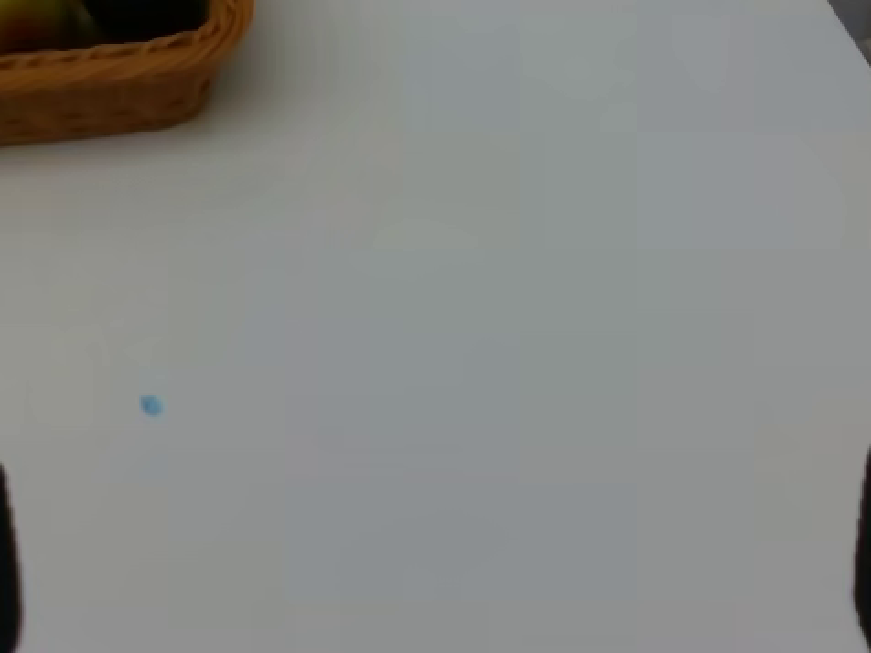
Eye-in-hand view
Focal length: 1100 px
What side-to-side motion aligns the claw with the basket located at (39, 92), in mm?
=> 169 millimeters to the left.
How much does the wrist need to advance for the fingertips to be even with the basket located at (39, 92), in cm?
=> Roughly 39.5 centimeters.
